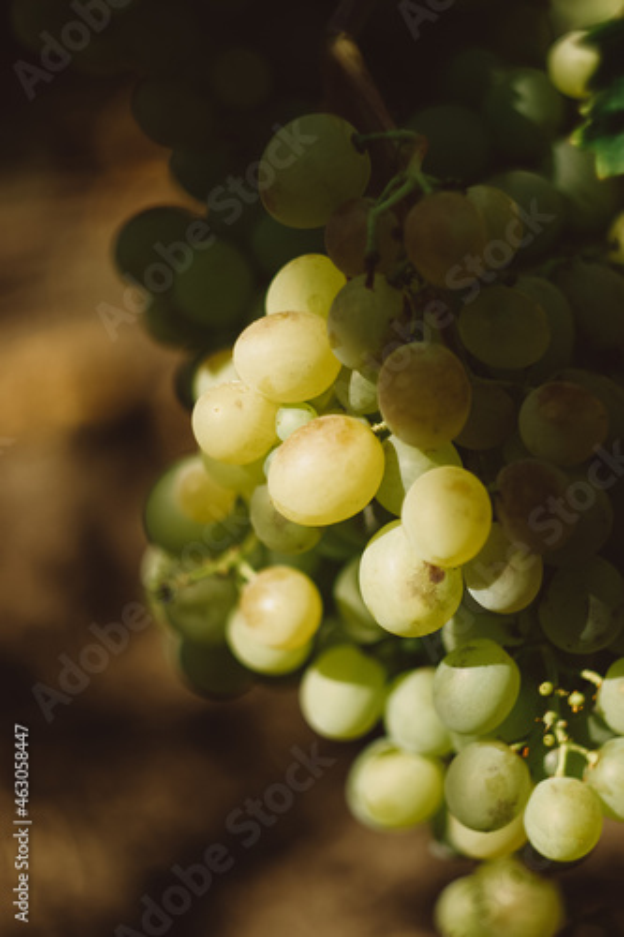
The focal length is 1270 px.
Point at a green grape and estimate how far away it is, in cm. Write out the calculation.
Location: (326, 471)
Edges: (278, 508), (373, 433)
Size in the image = √((373 − 278)² + (508 − 433)²) = 121 px
True size ≈ 1.9 cm
Distance = focal length × true size ÷ size in the image = 1270 × 1.9 ÷ 121 = 19.9 cm
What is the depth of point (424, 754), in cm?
24.2
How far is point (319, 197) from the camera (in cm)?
20.5
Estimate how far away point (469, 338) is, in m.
0.205
